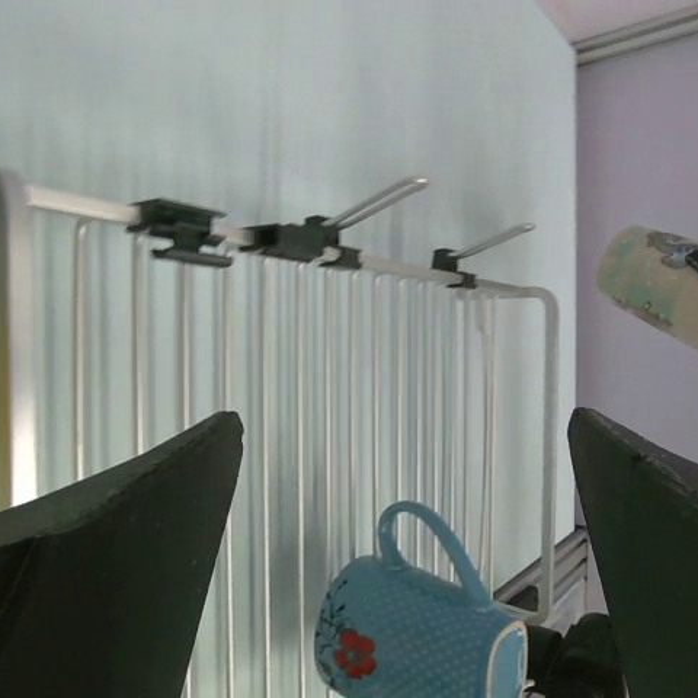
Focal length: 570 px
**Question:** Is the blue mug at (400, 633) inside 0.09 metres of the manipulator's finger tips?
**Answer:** no

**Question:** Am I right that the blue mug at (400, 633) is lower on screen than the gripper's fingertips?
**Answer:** yes

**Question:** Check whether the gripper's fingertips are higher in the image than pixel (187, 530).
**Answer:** yes

